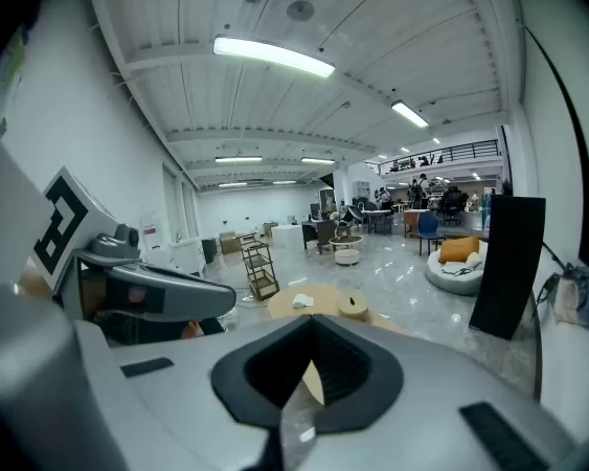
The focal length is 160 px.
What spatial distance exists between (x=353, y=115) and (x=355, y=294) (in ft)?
11.027

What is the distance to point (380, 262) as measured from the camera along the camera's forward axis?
246.5 cm

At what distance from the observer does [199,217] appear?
555.4 cm

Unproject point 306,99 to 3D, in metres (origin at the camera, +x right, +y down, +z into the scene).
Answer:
(0.134, -2.232, 2.124)

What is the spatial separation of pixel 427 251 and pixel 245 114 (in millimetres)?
4230

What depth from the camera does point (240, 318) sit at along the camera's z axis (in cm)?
155.9

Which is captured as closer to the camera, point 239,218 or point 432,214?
point 432,214

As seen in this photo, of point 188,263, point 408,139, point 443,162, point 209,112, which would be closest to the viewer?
point 209,112

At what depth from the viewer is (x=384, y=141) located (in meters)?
3.680

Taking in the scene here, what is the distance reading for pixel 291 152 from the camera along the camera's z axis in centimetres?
446.9

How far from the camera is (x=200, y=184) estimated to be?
213.44 inches

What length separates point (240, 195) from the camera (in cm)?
568.0

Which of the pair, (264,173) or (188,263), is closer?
(188,263)

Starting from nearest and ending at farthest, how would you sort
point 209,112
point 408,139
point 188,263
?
point 209,112
point 188,263
point 408,139

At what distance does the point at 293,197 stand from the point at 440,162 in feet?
18.498

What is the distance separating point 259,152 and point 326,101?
2.556 m

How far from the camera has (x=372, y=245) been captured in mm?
3519

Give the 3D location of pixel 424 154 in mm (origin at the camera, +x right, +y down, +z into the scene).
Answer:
(4665, -3041, 4263)

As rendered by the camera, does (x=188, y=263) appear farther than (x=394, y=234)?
No

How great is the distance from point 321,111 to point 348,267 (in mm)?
2893

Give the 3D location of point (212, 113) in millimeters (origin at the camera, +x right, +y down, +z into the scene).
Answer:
(-1407, -2017, 2132)

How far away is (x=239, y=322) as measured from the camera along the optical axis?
1489 millimetres

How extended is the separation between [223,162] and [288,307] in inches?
187.35
